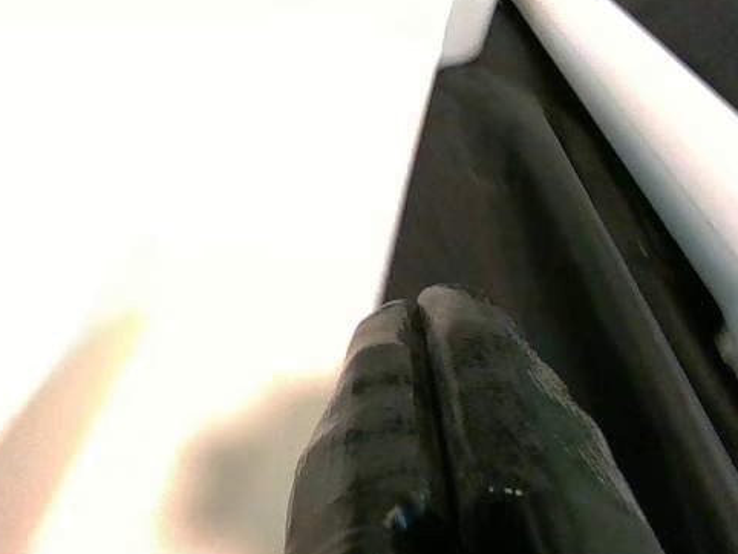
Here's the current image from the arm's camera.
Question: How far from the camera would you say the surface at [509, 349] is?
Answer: 3 inches

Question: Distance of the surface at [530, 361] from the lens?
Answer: 3 inches

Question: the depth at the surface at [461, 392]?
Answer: 3 inches

